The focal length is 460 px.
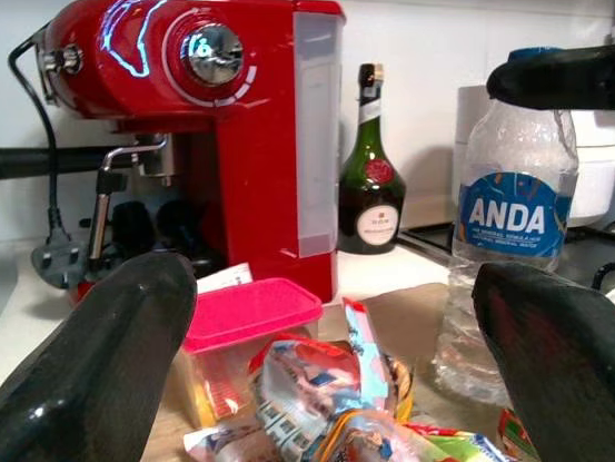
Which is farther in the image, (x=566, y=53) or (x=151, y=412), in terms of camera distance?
(x=566, y=53)

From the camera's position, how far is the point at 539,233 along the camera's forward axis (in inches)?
9.41

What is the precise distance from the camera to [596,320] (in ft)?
0.222

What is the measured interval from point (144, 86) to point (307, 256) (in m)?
0.201

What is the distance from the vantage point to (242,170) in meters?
0.386

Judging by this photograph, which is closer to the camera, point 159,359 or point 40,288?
point 159,359

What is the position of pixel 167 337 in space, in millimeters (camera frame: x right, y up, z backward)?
(-26, -19, -82)

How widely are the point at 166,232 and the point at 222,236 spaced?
4.57 inches

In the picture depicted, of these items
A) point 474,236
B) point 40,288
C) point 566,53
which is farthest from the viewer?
point 40,288

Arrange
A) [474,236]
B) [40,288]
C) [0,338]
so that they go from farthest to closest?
[40,288] > [0,338] > [474,236]

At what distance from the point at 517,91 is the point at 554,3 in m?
0.728

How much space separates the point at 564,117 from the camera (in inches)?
9.29

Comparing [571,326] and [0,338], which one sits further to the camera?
[0,338]

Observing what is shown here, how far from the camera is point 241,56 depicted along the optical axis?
0.347 meters

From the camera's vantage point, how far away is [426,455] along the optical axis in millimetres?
155

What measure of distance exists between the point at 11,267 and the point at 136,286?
0.557 meters

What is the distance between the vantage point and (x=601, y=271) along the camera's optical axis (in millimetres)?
484

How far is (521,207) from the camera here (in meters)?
0.237

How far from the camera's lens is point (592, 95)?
0.204m

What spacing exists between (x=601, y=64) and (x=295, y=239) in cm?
27.2

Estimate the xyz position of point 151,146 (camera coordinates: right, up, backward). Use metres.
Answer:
(-0.133, 0.072, -0.381)

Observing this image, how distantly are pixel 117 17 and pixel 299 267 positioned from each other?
0.820 feet

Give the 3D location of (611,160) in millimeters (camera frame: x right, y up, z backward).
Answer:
(350, 81, -528)
